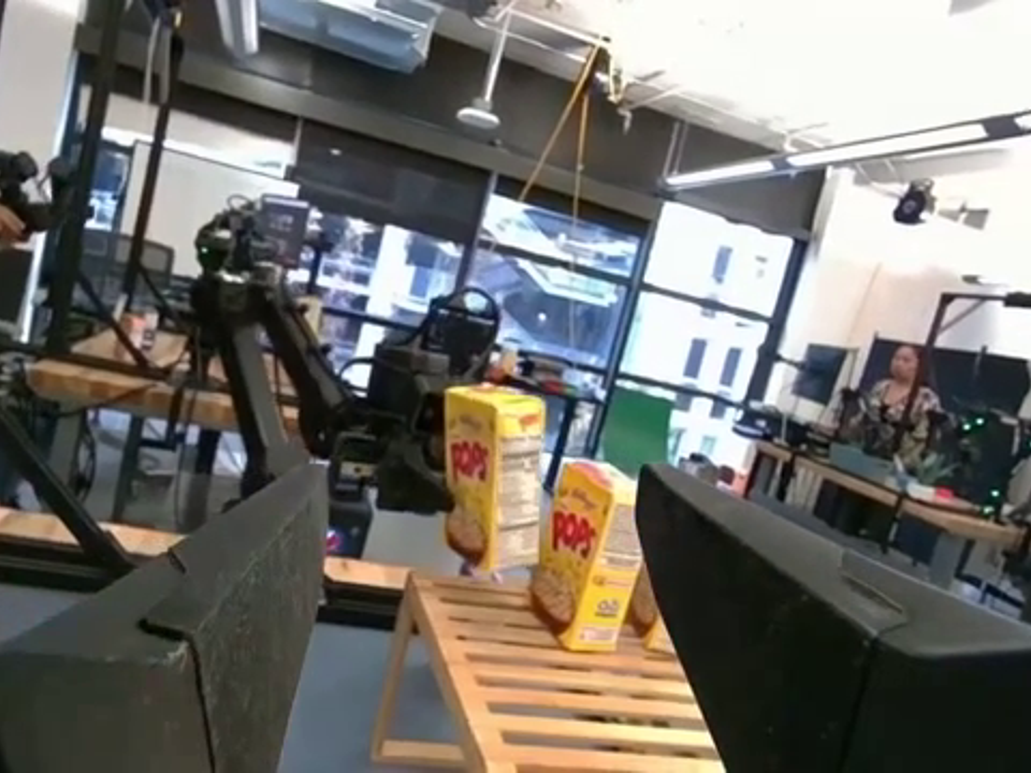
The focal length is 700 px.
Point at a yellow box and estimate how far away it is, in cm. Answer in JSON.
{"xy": [589, 548], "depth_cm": 48.8}
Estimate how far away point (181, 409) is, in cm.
174.5
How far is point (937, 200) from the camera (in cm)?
456.7
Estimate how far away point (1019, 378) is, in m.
3.235
